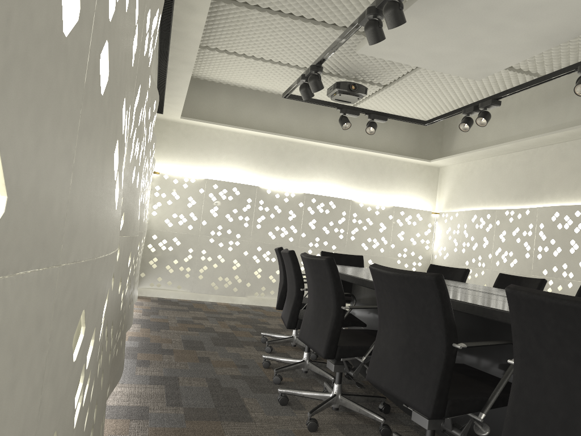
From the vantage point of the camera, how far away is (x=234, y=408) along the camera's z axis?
2.34m

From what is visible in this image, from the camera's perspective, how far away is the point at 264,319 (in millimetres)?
5064

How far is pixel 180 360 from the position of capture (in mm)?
3081

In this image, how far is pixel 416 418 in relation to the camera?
1.78 meters

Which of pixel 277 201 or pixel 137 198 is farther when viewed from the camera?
pixel 277 201

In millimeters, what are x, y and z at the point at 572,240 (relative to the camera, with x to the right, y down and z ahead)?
(2496, 198, 4449)

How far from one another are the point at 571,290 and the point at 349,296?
74.7 inches

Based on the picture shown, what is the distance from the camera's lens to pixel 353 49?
14.1 ft

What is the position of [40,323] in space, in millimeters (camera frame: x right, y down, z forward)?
(-182, 76, 365)

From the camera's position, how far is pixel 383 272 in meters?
1.78

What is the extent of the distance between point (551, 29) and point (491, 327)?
70.5 inches

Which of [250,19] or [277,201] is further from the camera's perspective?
[277,201]

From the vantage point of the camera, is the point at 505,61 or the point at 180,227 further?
the point at 180,227

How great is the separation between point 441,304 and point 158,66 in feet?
10.1

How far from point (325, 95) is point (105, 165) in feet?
17.6

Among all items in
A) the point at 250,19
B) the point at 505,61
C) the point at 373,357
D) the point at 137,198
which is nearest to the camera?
the point at 137,198

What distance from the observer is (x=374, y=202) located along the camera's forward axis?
628 centimetres

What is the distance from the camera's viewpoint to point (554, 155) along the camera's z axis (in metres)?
4.79

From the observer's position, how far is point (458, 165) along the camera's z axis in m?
6.31

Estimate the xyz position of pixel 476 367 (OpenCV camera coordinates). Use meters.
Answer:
(0.79, 0.63, 2.14)

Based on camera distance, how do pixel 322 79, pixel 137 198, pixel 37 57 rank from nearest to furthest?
1. pixel 37 57
2. pixel 137 198
3. pixel 322 79

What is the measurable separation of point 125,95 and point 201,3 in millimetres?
2253

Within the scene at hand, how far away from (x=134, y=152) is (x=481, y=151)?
4.83 meters
